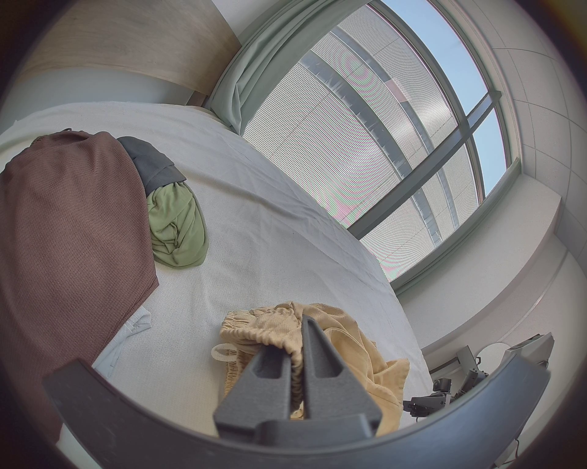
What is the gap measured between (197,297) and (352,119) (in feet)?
4.283

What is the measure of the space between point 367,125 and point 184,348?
144.0 centimetres

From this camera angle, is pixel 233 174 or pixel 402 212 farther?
pixel 402 212

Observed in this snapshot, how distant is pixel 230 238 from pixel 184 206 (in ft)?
0.353

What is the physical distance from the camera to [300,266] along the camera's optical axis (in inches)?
15.75

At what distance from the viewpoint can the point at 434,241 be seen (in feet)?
4.908

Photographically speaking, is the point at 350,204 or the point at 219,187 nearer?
the point at 219,187

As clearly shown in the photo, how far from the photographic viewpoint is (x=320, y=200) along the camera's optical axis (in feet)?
4.286

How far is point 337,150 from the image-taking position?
1.068 meters

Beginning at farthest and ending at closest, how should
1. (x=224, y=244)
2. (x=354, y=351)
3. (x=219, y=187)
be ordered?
(x=219, y=187), (x=224, y=244), (x=354, y=351)

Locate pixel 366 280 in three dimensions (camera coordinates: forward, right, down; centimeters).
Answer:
(75.0, 37.7, 23.0)

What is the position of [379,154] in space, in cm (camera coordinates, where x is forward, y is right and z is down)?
(109.3, 69.8, -65.4)

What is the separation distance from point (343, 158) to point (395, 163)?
0.497 m

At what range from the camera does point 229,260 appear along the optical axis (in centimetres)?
25.7

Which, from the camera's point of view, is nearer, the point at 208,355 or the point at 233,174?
the point at 208,355

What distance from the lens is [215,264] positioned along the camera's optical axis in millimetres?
232

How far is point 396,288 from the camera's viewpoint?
5.367ft

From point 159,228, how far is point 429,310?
2.208m

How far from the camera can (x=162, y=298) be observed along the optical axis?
0.144m

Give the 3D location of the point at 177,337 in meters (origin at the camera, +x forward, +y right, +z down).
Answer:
(0.128, -0.124, 0.111)

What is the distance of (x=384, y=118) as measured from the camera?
93.9 cm

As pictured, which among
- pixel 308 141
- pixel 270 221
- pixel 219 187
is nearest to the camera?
pixel 219 187

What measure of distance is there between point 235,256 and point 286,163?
3.343ft
